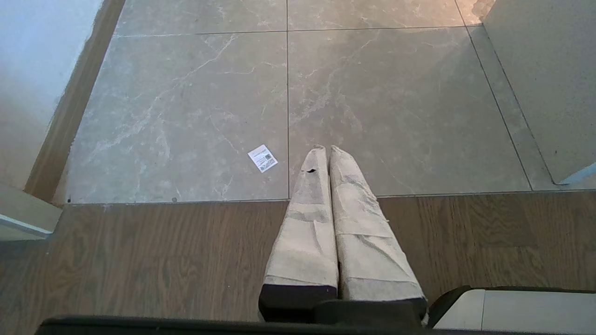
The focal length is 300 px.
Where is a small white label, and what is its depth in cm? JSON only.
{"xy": [263, 158], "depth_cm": 80.1}
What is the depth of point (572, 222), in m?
0.719
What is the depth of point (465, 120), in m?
0.851
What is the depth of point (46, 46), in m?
0.767
